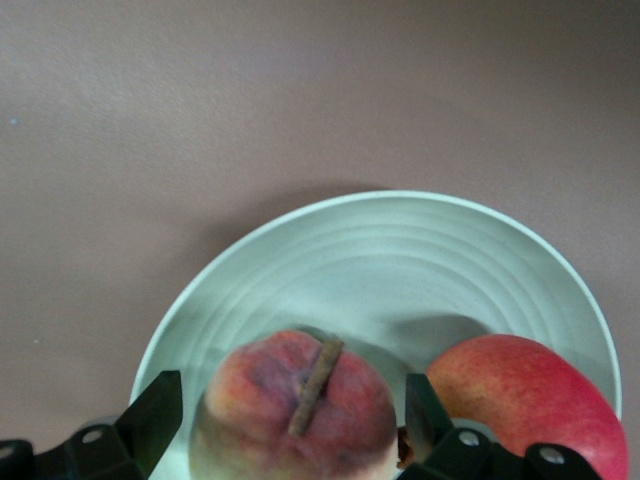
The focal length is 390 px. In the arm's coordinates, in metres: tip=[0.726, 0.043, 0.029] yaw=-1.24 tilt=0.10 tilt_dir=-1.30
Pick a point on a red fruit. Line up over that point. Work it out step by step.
Red fruit: at (525, 405)
Going straight down, the gripper lands at: (297, 382)
Offset right in the image ≈ 0.077 m
Offset up in the image ≈ 0.005 m (measured in the arm's xy plane; from this camera angle, the point appears below the landing spot)
Image right, in the arm's axes = (cos(yaw), sin(yaw)) = (cos(-1.24), sin(-1.24)) = (0.325, -0.946)
Image up, in the arm's axes = (-sin(yaw), cos(yaw)) = (0.946, 0.325)
Move = offset right * image right + offset up * image up = 0.077 * (0.325, -0.946) + 0.005 * (0.946, 0.325) = (0.030, -0.071) m
Goal = tip + move = (0.726, 0.043) + (0.030, -0.071) = (0.756, -0.028) m
Distance to move = sqrt(0.030^2 + (-0.071)^2) = 0.077 m
Lined up before the move (within 0.02 m)? 0.077 >= 0.02, so no
